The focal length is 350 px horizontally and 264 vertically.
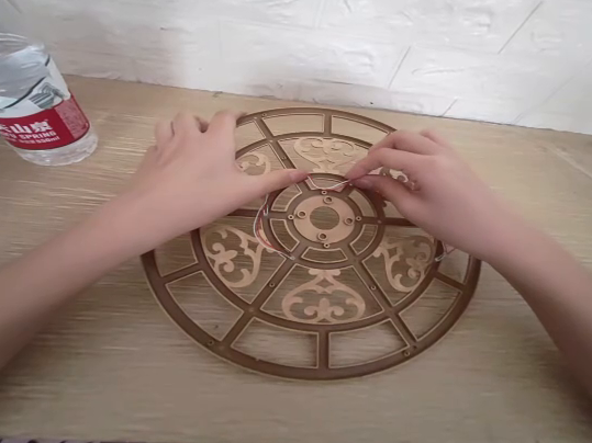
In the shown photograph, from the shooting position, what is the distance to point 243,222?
26.4 centimetres

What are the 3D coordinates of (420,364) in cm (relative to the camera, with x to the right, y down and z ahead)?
(8.3, 12.1, 26.8)

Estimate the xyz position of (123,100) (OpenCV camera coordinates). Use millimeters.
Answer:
(-203, -186, 375)

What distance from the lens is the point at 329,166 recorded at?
285 millimetres

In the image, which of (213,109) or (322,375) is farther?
(213,109)

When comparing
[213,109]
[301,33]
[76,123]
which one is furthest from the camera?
[213,109]

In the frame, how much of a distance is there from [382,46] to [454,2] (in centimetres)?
8.2

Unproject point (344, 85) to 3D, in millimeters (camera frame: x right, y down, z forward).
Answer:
(59, -220, 384)

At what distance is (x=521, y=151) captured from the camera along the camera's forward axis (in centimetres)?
40.5

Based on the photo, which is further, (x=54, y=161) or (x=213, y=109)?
(x=213, y=109)

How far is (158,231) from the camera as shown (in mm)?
197

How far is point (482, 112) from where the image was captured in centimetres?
41.8

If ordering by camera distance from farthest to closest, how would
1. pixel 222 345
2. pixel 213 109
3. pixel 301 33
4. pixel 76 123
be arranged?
pixel 213 109 > pixel 301 33 > pixel 76 123 > pixel 222 345

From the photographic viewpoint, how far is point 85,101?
0.365 metres

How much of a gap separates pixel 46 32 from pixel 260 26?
0.780 feet

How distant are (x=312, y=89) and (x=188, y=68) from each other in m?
0.151

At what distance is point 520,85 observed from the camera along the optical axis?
0.369 meters

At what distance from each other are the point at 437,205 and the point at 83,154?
0.314 m

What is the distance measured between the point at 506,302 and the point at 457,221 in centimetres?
13.3

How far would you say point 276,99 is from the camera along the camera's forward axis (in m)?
0.404

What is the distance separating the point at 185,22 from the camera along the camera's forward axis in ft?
0.980

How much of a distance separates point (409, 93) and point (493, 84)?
0.097 meters

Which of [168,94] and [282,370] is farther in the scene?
[168,94]
